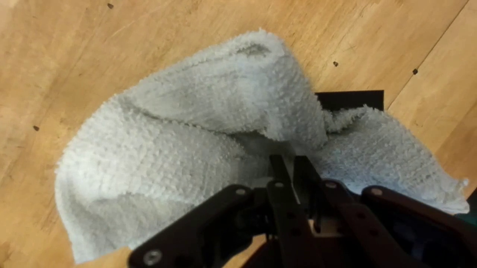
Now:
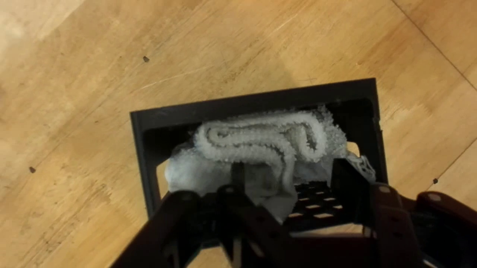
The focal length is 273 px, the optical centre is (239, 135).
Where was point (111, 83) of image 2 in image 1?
[84, 35]
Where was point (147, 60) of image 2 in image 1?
[112, 6]
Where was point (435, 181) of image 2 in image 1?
[415, 72]
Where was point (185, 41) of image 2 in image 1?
out of view
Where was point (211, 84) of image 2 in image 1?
[175, 17]
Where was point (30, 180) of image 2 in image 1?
[37, 137]
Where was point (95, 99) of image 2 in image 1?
[74, 53]
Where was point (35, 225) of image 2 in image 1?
[51, 176]
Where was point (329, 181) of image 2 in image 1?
moved
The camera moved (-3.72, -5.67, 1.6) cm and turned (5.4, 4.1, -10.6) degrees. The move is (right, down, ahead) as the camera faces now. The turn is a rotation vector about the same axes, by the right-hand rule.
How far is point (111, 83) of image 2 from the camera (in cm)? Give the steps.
Match in image 1: (84, 35)
Lens distortion: small
Without the rotation = (84, 35) rotated by (-5.4, -4.1, 10.6) degrees = (82, 31)
Shift in y = 31 - 83 = -52 px
Pixels from centre = 31 - 135 = -104 px
Depth = (focal length * move down - pixels from centre * move ahead) / shift = (273 * (-5.67) - (-104) * 1.6) / (-52) = (-1547.91 - (-166.4)) / (-52) = -1381.51 / (-52) = 26.6 cm
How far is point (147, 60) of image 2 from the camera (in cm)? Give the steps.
Match in image 1: (112, 6)
Lens distortion: small
Without the rotation = (112, 6) rotated by (-5.4, -4.1, 10.6) degrees = (117, 10)
Shift in y = 10 - 60 = -50 px
Pixels from centre = 10 - 135 = -125 px
Depth = (focal length * move down - pixels from centre * move ahead) / shift = (273 * (-5.67) - (-125) * 1.6) / (-50) = (-1547.91 - (-200)) / (-50) = -1347.91 / (-50) = 27.0 cm
